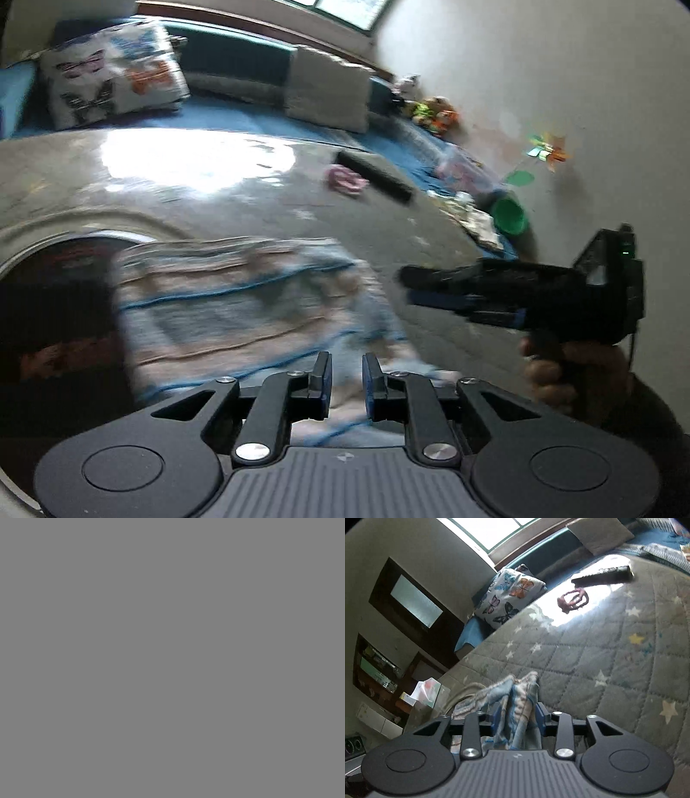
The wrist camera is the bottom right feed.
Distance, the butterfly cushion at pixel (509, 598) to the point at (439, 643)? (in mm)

approximately 1677 mm

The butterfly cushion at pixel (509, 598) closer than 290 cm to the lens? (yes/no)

yes

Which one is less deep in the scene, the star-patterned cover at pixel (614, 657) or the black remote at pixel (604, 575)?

the star-patterned cover

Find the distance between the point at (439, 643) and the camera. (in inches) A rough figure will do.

approximately 97 in

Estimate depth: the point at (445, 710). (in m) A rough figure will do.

approximately 0.43 m

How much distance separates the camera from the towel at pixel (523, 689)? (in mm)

approximately 181 mm

